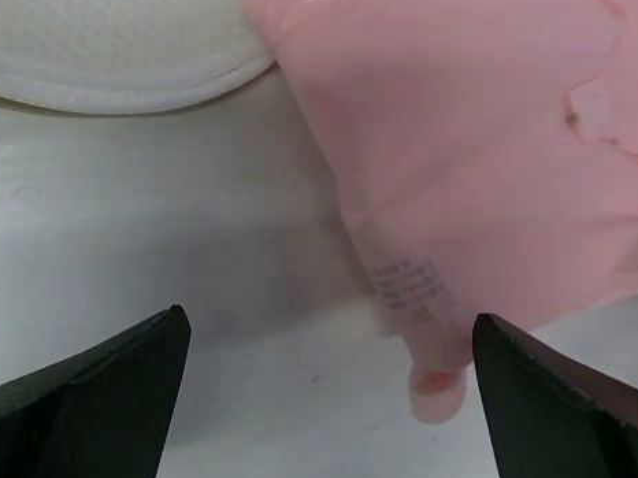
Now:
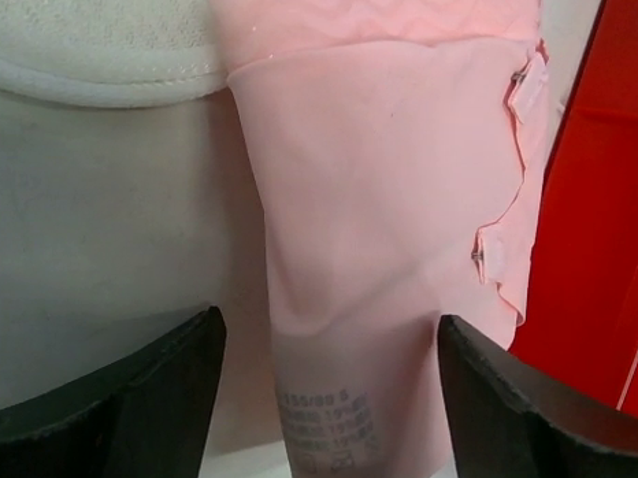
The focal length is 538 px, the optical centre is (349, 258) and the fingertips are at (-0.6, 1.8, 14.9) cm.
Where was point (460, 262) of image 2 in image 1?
[547, 130]
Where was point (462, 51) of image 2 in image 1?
out of view
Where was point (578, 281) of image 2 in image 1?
out of view
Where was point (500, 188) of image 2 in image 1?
[590, 43]
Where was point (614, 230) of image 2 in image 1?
out of view
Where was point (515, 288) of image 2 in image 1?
out of view
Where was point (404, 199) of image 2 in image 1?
[437, 95]
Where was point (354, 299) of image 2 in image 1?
[398, 188]
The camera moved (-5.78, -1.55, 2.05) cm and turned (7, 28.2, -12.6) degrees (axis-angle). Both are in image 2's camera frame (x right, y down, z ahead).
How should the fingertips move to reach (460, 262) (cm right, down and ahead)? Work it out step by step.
Same point in image 1: (547, 130)
Lens distortion: small
With the camera's turn undone = (547, 130) rotated by (-7, -28.2, 12.6) degrees = (288, 218)
Parallax in x = 288 - 460 = -172 px
Pixels from centre = 288 - 349 = -61 px
Depth = (focal length * move right - pixels from centre * move ahead) / parallax = (538 * (-5.78) - (-61) * 2.05) / (-172) = (-3109.64 - (-125.05)) / (-172) = -2984.59 / (-172) = 17.4 cm
Right of the camera = (x - centre x) * depth / focal length = (460 - 349) * 17.4 / 538 = 3.6 cm
Down from the camera = (y - centre y) * depth / focal length = (262 - 258) * 17.4 / 538 = 0.1 cm
Offset = (right, down, depth) - fingertips = (3.6, 0.1, 17.4) - (-0.6, 1.8, 14.9) = (4.2, -1.7, 2.5) cm
Between the fingers? no
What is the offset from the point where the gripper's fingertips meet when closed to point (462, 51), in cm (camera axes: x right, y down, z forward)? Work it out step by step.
Same point in image 1: out of view, so can't triangulate
Depth ≈ 14.4 cm
Right of the camera = (x - centre x) * depth / focal length = (462 - 349) * 14.4 / 538 = 3.0 cm
Down from the camera = (y - centre y) * depth / focal length = (51 - 258) * 14.4 / 538 = -5.5 cm
Offset = (right, down, depth) - fingertips = (3.0, -5.5, 14.4) - (-0.6, 1.8, 14.9) = (3.6, -7.3, -0.5) cm
Between the fingers? no
